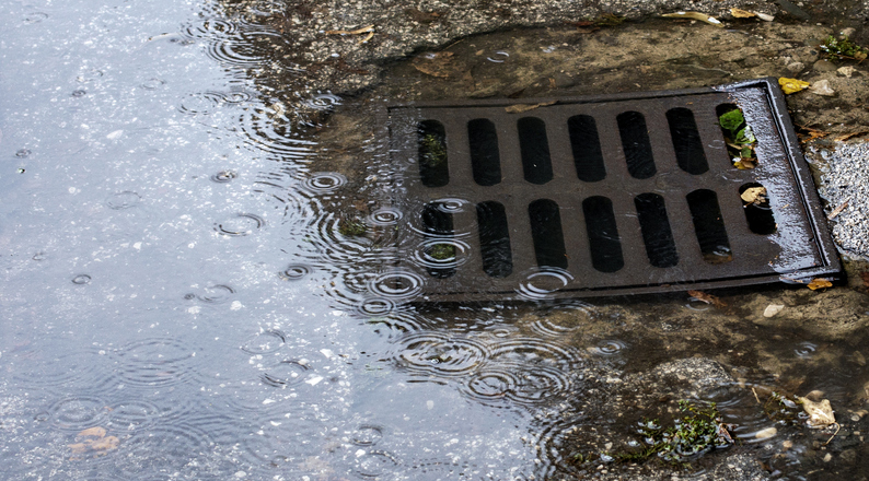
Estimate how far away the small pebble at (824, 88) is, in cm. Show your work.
Endpoints: (811, 90), (834, 90)
Real size ≈ 2.6 cm
Size in pixels = 834 - 811 = 23 px
Focal length ≈ 1880 px
Distance = focal length × real size / size in pixels = 1880 × 2.6 / 23 = 212.5 cm
